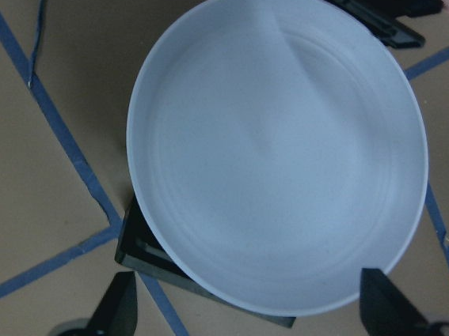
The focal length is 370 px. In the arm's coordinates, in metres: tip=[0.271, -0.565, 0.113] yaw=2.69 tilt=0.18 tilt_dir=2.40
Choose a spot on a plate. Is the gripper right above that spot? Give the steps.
Plate: pixel (276, 146)
Where the gripper would land: (211, 211)
Error right in the picture ≈ 0.048 m
Error up in the picture ≈ 0.042 m
Picture right, in the arm's axes = (cos(yaw), sin(yaw)) = (cos(2.69), sin(2.69)) = (-0.900, 0.436)
Picture up, in the arm's axes = (-sin(yaw), cos(yaw)) = (-0.436, -0.900)
Move = error right × picture right + error up × picture up = 0.048 × (-0.900, 0.436) + 0.042 × (-0.436, -0.900) = (-0.062, -0.017) m
New position = tip + move = (0.271, -0.565) + (-0.062, -0.017) = (0.209, -0.582) m
Length of the move = √((-0.062)² + (-0.017)²) = 0.064 m
Lined up (within 0.02 m)? 0.064 ≥ 0.02, so no
